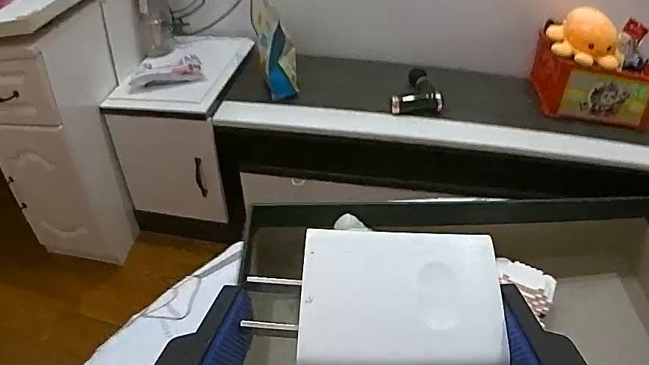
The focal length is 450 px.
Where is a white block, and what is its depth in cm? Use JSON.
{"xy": [398, 310], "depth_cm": 10.0}
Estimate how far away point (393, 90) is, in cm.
111.3
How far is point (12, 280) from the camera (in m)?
1.01
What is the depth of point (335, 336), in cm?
9.7
